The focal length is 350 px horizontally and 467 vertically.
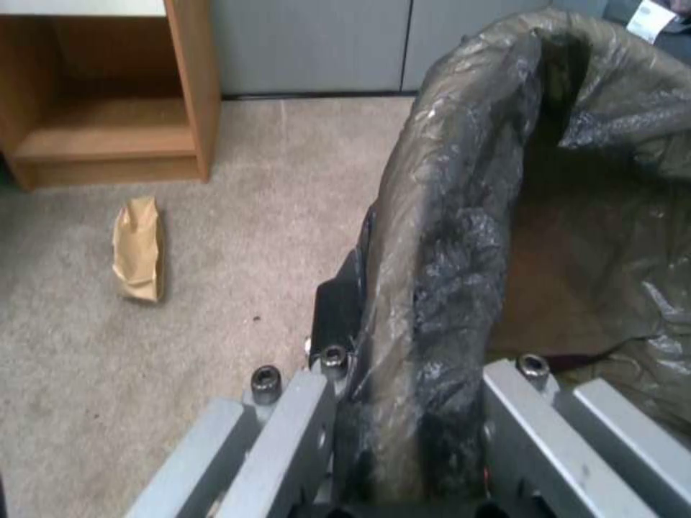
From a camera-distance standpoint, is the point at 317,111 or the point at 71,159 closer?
the point at 71,159

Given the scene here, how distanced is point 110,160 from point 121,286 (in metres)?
0.313

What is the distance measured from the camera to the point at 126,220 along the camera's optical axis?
72.4cm

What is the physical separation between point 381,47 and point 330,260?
0.604 meters

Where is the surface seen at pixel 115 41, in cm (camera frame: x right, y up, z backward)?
(-64.0, 45.8, -97.7)

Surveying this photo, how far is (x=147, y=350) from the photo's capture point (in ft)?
2.049

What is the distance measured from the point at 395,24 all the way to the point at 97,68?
859mm

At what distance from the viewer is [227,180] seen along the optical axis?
2.963 ft

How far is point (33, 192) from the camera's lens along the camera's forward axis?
81.1cm

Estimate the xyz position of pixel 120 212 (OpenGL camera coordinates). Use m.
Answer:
(-0.467, 0.078, -0.732)

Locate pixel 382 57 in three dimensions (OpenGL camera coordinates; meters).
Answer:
(0.108, 0.479, -1.115)

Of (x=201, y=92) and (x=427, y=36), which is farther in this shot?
(x=427, y=36)

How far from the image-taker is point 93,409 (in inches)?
22.05

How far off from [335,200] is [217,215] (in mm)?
280

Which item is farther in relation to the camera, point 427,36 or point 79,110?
point 427,36

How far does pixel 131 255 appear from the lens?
2.241ft

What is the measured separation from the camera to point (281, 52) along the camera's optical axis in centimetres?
106.6

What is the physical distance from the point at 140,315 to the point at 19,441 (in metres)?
0.210

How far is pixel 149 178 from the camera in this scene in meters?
0.876

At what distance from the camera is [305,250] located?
78.6 cm

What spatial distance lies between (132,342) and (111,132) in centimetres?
45.6
